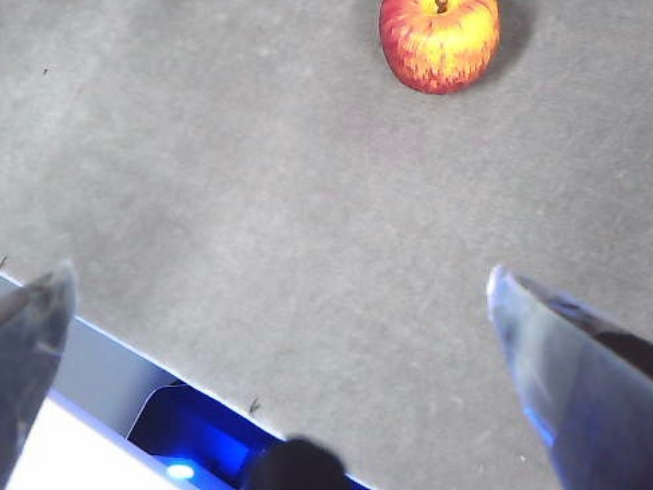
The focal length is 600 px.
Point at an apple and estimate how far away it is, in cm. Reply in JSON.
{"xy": [439, 22], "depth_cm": 33.8}
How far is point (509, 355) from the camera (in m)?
0.125
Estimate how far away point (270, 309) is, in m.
0.372
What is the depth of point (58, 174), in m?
0.457
